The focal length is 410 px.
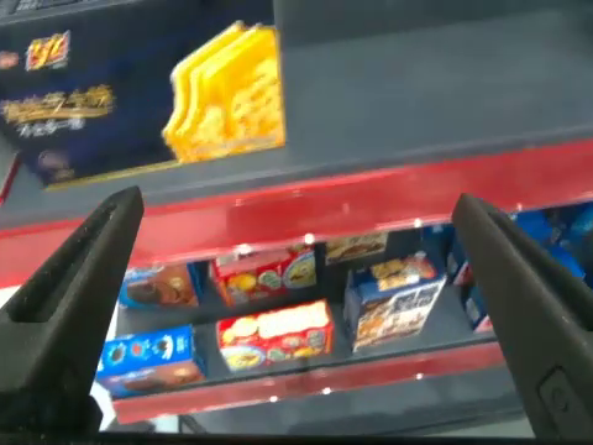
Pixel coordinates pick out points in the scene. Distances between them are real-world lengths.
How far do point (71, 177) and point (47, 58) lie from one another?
78 millimetres

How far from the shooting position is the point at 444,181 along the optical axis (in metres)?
0.253

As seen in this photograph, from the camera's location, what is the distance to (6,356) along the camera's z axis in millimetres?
68

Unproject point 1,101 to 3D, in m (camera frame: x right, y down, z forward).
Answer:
(-0.146, -0.060, 0.192)

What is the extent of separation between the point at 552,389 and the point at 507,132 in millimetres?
214

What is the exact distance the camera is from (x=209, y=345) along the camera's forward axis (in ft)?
1.876

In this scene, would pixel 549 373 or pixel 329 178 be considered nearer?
pixel 549 373

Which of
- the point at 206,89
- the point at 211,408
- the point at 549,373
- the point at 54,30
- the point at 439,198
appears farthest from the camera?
the point at 211,408

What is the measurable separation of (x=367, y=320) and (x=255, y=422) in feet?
1.617

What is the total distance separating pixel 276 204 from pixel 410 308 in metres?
0.330

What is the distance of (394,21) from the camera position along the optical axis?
1.148 feet

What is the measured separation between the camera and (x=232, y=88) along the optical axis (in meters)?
0.214

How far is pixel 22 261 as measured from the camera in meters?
0.240

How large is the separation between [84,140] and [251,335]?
35.4cm

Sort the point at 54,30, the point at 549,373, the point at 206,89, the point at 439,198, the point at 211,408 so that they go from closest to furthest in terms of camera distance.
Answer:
1. the point at 549,373
2. the point at 54,30
3. the point at 206,89
4. the point at 439,198
5. the point at 211,408

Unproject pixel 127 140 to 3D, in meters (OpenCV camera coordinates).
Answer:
(-0.095, -0.047, 0.226)

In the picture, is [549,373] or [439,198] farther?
[439,198]

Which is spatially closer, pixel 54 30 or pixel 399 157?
pixel 54 30

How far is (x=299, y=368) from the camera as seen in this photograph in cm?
56.0

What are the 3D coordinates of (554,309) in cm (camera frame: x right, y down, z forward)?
(5.1, 1.7, 8.5)

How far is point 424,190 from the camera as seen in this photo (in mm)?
254

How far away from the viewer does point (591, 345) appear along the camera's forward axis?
7.7 cm

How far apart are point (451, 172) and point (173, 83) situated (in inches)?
6.56
